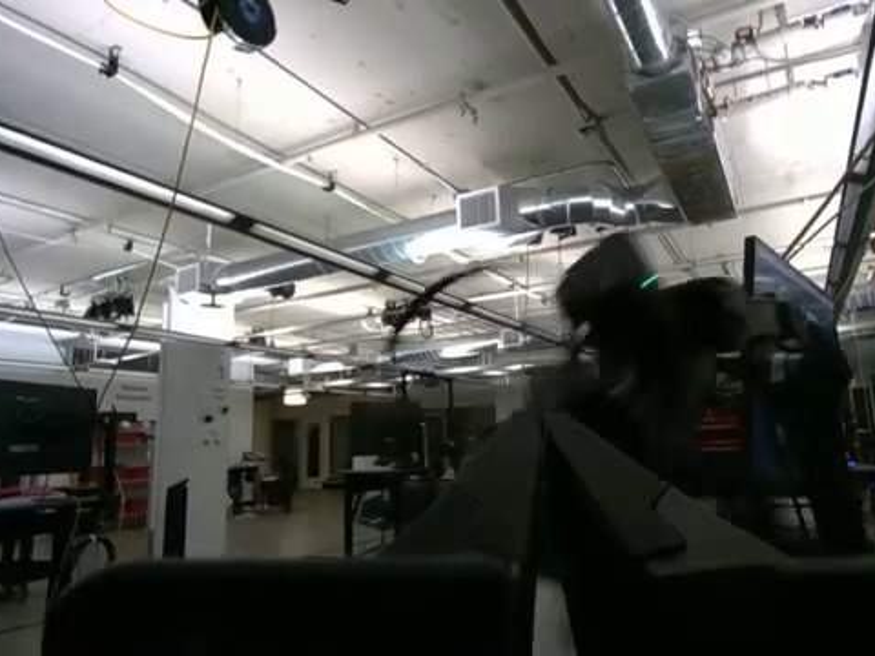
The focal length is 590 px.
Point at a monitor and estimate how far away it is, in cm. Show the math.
Pixel: (6, 427)
Opposite edges: (6, 476), (14, 381)
Size in the image = √((14 - 6)² + (476 - 381)²) = 95 px
Physical size ≈ 32.3 cm
Depth = focal length · physical size / size in the image = 590 · 32.3 / 95 = 200.6 cm
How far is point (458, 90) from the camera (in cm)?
284.3
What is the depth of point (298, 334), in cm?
489.6
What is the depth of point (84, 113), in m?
2.775
